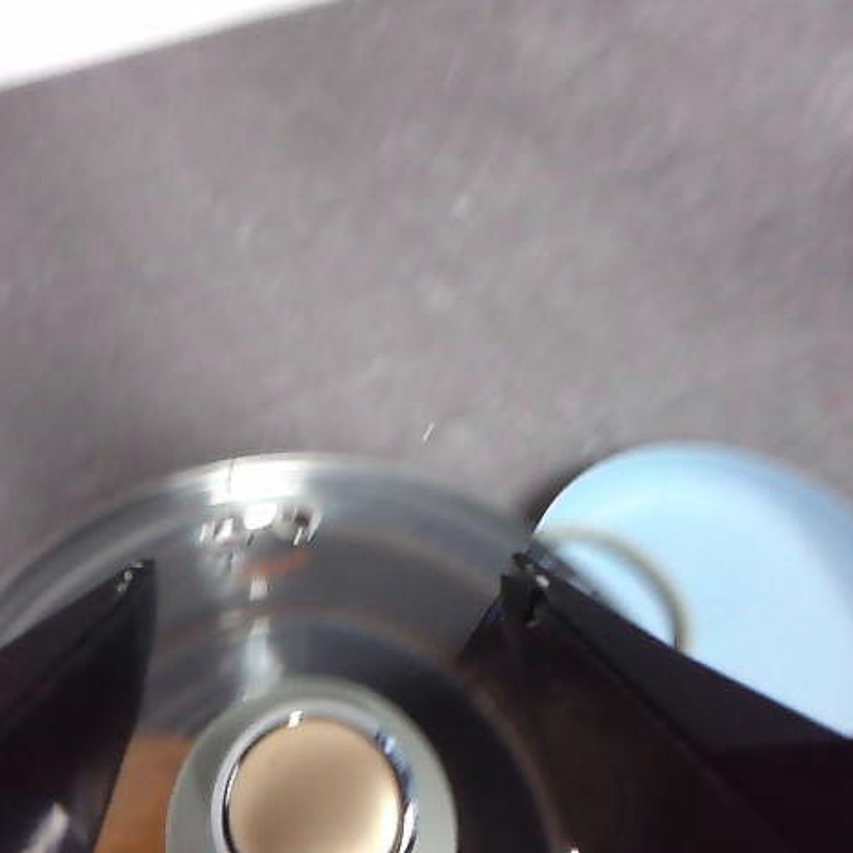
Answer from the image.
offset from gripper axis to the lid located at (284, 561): left: 17 mm, then down: 85 mm
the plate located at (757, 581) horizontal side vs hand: right
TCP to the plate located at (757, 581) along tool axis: 255 mm
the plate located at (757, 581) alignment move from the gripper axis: right: 218 mm, then down: 156 mm
